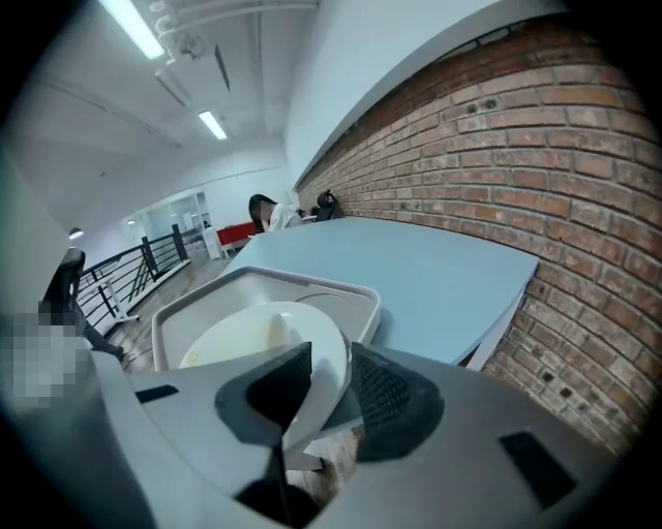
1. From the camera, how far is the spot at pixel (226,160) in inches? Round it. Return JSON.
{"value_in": 122}
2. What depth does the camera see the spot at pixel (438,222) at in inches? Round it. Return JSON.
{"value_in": 23}
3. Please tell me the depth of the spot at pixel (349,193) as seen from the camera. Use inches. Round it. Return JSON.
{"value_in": 50}
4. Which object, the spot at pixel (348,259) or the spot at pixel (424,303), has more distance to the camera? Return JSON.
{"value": "spot at pixel (348,259)"}
